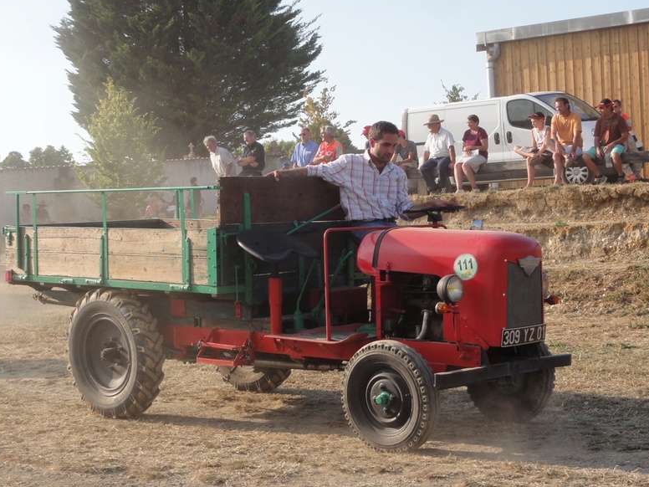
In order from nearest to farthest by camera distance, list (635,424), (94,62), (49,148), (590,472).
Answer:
1. (590,472)
2. (635,424)
3. (94,62)
4. (49,148)

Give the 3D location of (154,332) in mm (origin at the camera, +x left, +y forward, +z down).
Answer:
(1286, 7261, 673)

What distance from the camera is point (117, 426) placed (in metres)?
7.12

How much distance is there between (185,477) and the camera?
5486 mm

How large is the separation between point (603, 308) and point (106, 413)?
629 centimetres

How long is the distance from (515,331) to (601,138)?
9.26m

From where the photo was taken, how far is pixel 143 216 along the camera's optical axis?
26591mm

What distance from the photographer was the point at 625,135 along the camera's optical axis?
566 inches

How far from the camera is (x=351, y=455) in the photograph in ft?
19.6

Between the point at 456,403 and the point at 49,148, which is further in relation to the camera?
the point at 49,148

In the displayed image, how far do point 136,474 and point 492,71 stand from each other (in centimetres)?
1776

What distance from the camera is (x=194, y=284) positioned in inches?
268

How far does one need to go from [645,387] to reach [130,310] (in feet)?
13.4

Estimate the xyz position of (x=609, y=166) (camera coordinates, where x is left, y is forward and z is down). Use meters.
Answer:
(-4.34, 14.64, -1.18)

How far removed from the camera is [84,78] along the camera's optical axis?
36.9 m

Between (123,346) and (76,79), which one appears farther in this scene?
(76,79)

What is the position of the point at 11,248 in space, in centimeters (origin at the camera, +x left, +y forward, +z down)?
(273, 837, 4)

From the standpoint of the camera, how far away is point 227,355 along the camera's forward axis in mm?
7178

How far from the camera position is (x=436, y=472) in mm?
5467

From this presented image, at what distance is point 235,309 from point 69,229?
175 centimetres

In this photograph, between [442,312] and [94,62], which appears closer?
[442,312]

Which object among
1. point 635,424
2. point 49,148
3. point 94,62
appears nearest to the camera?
point 635,424

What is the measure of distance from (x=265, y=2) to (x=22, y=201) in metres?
12.2
